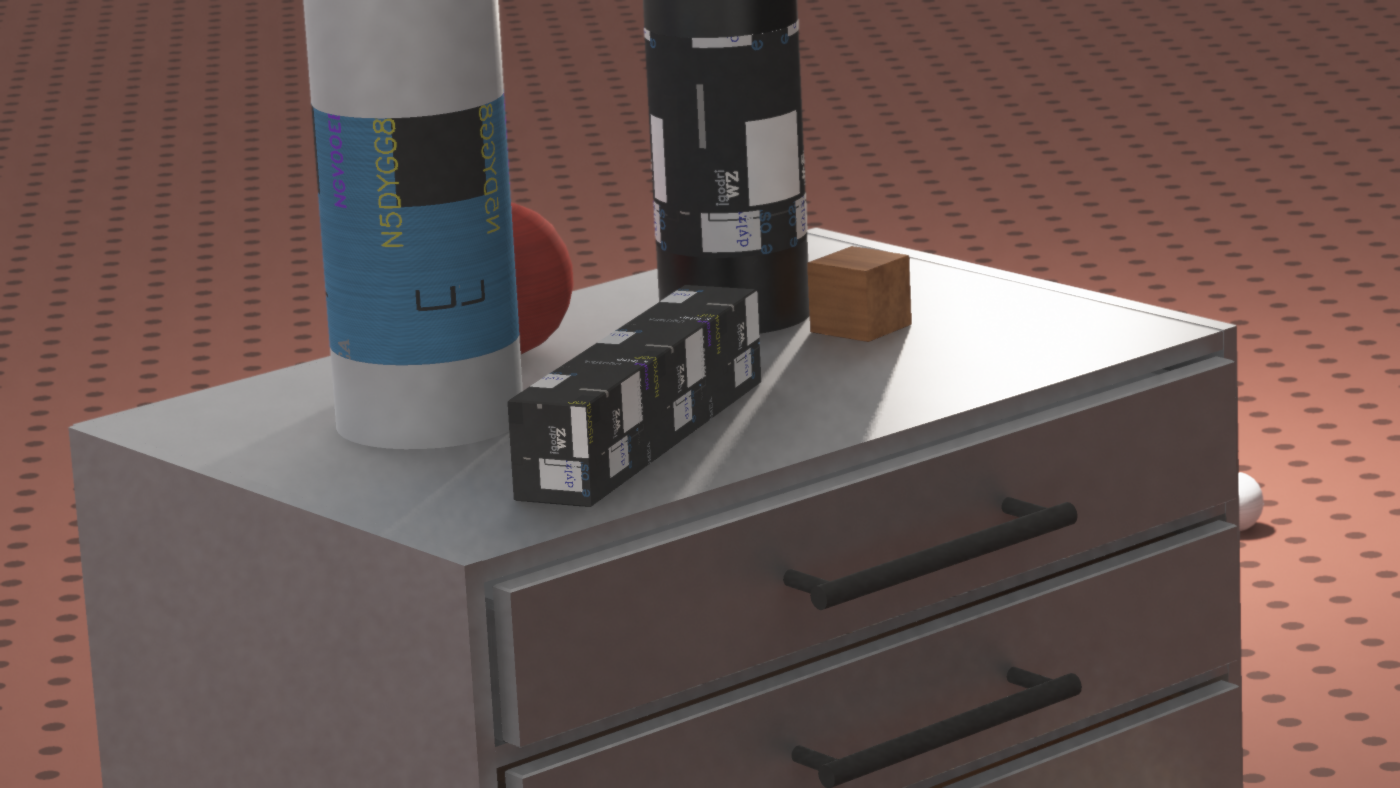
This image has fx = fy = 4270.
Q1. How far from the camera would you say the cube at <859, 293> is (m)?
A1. 2.1m

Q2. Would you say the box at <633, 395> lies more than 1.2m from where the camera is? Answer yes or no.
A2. yes

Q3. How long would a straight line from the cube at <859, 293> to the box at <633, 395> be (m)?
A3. 0.2m

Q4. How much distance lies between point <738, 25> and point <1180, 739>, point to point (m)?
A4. 0.4m

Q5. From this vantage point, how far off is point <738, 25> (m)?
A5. 2.1m

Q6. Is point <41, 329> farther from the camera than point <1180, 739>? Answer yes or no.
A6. yes

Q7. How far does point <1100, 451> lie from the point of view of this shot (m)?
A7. 2.0m

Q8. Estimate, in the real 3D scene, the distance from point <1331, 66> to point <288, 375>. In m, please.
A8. 2.3m

